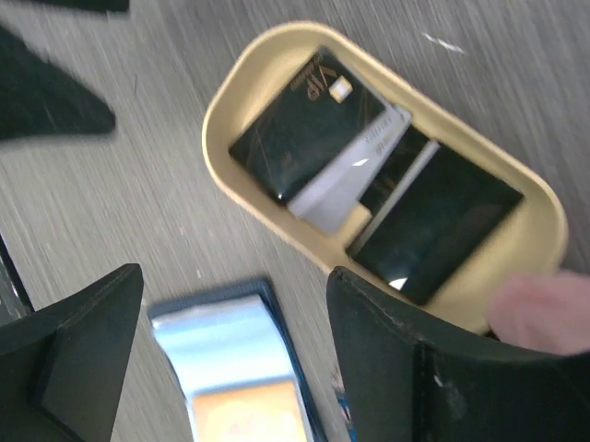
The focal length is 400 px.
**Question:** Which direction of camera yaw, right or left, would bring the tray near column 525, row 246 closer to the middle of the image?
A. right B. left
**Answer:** A. right

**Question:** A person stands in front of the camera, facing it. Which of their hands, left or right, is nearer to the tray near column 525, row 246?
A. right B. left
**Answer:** B. left

